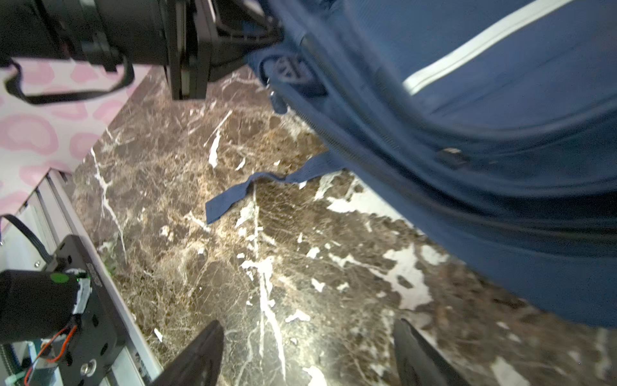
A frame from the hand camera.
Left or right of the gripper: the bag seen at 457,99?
right
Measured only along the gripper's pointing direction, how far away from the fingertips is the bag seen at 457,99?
about 2.0 in
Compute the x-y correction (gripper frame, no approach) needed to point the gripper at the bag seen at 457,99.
right by 3.0 in, then up by 3.1 in
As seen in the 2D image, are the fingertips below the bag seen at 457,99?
yes
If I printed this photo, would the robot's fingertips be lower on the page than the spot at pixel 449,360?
no
